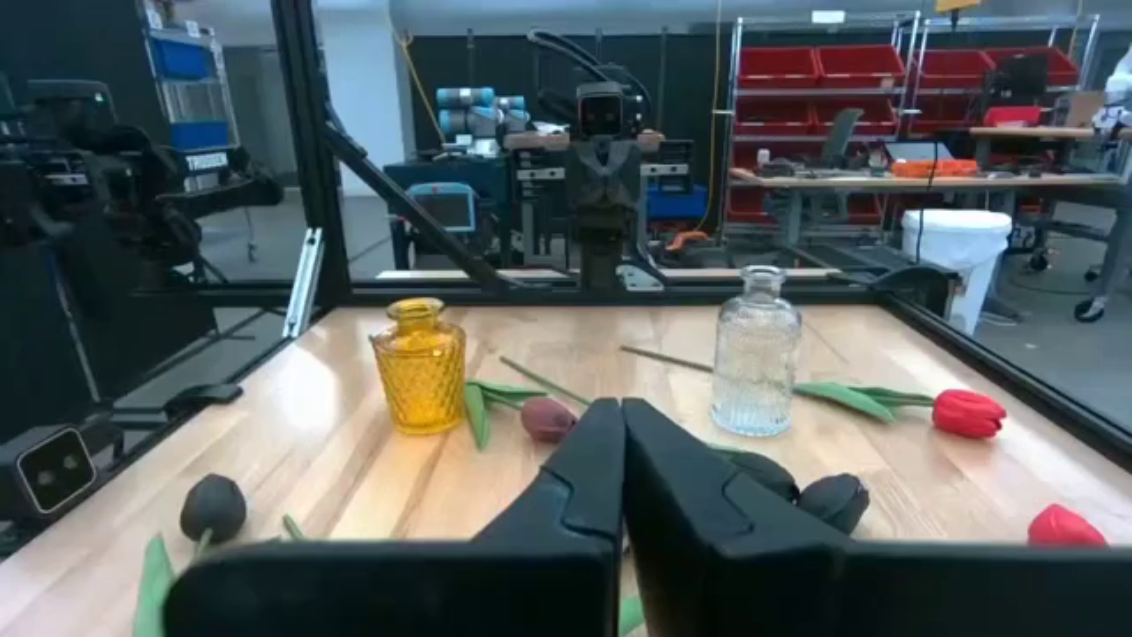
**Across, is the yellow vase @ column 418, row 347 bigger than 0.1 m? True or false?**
false

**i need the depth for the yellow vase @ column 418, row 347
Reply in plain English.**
The depth of the yellow vase @ column 418, row 347 is 0.436 m.

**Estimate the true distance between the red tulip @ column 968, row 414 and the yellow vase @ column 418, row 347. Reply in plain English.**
The direct distance between the red tulip @ column 968, row 414 and the yellow vase @ column 418, row 347 works out to 0.422 m.

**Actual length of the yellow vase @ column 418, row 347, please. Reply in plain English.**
The object referred to as the yellow vase @ column 418, row 347 is roughly 0.107 m long.

